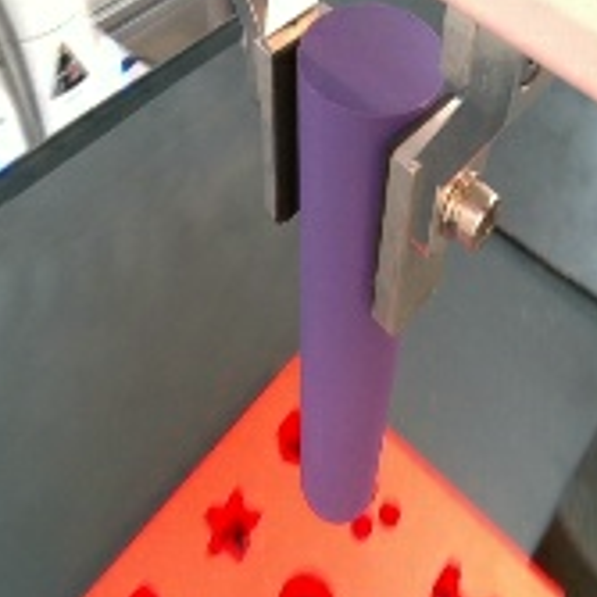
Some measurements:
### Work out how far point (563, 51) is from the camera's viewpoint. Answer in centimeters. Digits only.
7.2

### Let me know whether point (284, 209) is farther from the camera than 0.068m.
Yes.

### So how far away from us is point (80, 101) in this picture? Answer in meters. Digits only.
0.543

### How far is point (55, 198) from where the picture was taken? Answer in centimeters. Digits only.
38.5

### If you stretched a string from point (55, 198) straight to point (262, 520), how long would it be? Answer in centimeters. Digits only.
21.5

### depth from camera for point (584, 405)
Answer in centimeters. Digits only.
47.2

